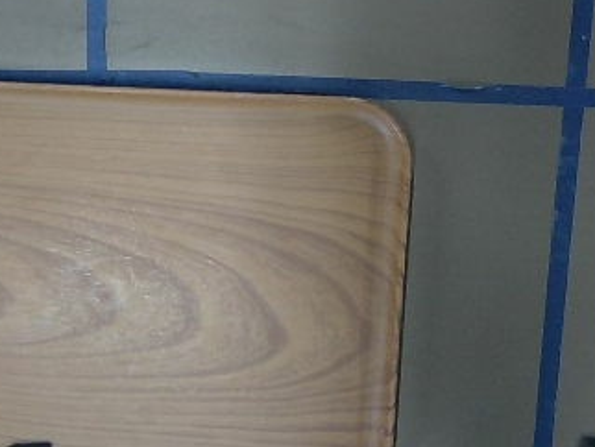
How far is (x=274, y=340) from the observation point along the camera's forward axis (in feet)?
1.52

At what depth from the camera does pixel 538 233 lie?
45.5cm

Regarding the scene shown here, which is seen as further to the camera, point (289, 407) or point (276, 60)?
point (289, 407)

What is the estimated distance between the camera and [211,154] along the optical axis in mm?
445

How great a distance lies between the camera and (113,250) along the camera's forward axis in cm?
45.5

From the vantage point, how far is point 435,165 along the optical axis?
1.468 feet

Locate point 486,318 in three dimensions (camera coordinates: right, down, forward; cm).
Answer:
(9.9, 5.0, 46.4)

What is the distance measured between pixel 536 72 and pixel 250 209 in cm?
16.2

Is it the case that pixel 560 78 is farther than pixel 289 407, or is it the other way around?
pixel 289 407

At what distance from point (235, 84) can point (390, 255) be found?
121 millimetres

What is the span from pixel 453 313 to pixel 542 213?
0.07 m

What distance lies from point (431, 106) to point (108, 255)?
18.7 centimetres

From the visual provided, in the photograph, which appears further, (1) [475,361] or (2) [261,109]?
(1) [475,361]

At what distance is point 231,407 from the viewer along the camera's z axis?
18.60 inches

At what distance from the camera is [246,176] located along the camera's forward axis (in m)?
0.45

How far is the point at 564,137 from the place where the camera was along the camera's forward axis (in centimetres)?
44.5

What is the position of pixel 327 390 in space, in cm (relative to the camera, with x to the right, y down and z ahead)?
(1.6, 8.9, 47.0)

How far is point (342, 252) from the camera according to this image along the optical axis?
45.5 centimetres

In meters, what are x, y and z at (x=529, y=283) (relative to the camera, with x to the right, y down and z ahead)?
(0.121, 0.031, 0.460)

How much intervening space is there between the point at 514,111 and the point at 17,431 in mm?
318

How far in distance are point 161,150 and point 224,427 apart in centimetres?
15.5
